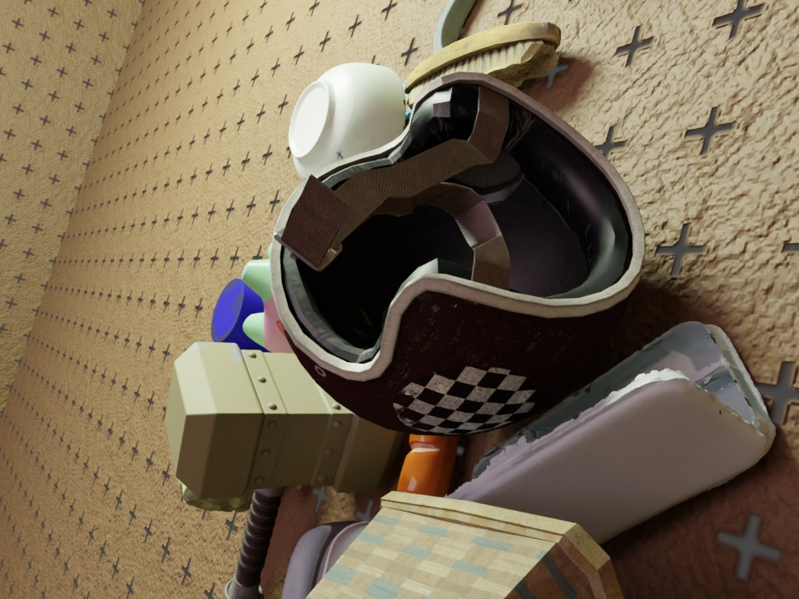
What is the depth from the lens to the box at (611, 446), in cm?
46.7
